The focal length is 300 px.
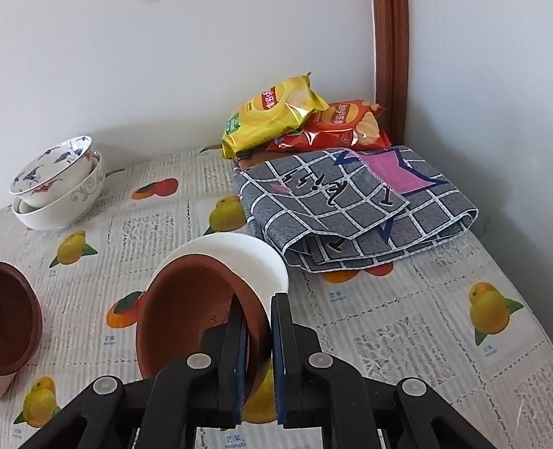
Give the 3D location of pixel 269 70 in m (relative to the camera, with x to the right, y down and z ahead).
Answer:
(-0.011, -0.299, 0.535)

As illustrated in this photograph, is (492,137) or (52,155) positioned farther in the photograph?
(52,155)

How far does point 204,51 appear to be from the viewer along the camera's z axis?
481 mm

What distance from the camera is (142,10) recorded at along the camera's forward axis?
399 millimetres

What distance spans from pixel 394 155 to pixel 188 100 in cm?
38.5

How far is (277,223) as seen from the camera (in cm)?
29.7

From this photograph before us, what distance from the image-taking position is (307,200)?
36.3 centimetres

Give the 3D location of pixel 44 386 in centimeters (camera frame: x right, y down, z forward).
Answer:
(-25.1, 17.9, 22.1)

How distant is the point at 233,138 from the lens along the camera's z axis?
0.470 m

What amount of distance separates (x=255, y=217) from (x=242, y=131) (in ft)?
0.654

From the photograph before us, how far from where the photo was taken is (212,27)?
1.501ft

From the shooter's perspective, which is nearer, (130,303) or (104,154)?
(130,303)

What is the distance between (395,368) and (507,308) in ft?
0.505

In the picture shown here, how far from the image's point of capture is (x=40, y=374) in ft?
0.760

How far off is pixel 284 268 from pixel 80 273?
29.0 cm

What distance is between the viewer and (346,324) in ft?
0.890

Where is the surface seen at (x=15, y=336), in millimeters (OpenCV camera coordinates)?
(-163, 71, 127)

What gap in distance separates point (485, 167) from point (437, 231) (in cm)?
23.1

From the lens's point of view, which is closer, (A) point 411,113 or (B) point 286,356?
(B) point 286,356

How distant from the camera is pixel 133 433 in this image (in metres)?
0.058

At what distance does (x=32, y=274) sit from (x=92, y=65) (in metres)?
0.386

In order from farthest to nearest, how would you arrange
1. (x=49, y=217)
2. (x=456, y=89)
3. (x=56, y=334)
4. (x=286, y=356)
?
(x=456, y=89)
(x=49, y=217)
(x=56, y=334)
(x=286, y=356)

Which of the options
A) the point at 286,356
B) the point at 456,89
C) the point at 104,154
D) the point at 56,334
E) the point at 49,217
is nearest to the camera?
the point at 286,356
